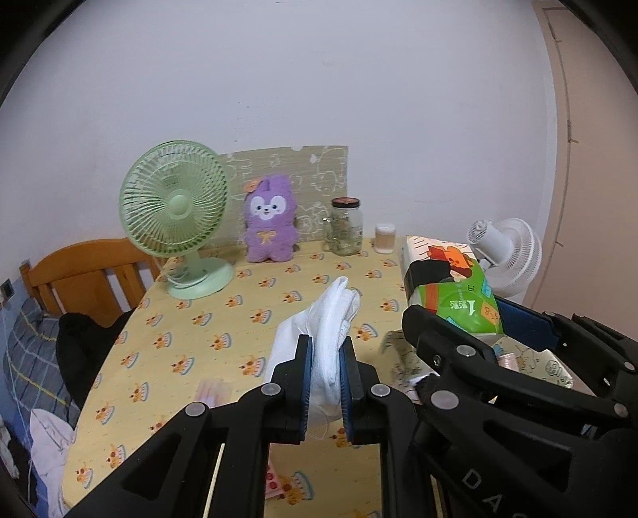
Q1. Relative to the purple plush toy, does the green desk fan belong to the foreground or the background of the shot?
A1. the foreground

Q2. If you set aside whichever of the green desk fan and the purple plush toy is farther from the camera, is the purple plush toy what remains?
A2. no

